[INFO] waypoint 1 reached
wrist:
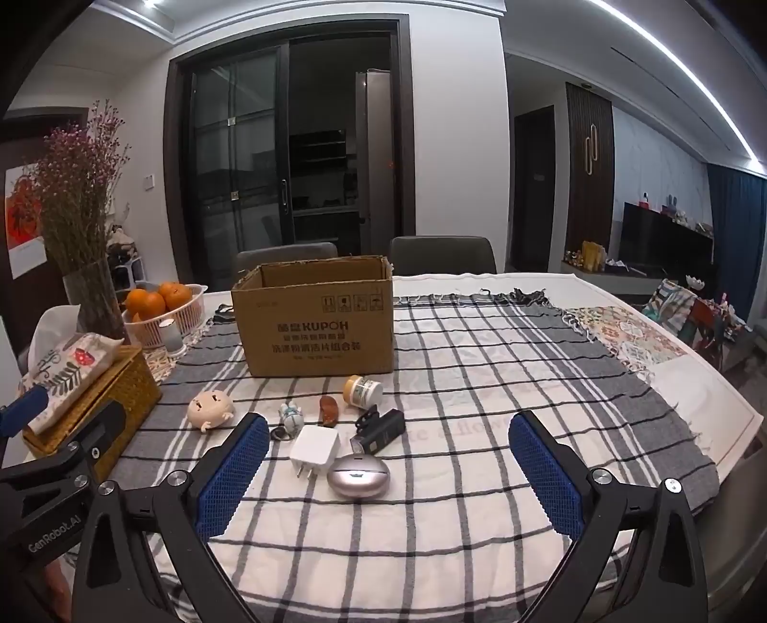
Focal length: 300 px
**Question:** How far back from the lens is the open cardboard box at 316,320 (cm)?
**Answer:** 39.8 cm

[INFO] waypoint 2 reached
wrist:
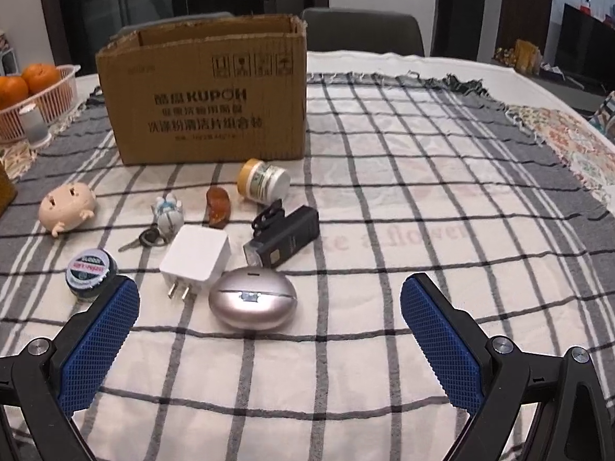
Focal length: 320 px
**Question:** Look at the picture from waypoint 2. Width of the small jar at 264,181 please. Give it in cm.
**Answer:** 5.2 cm

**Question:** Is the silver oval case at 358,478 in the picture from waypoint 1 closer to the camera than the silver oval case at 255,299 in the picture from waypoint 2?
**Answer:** Nope

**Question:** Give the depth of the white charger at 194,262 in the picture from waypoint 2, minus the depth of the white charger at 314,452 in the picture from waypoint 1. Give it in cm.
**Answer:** -4.9 cm

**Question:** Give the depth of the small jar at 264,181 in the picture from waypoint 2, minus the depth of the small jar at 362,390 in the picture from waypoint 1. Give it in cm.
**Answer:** -6.5 cm

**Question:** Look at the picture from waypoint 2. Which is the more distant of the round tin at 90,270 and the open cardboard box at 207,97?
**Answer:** The open cardboard box

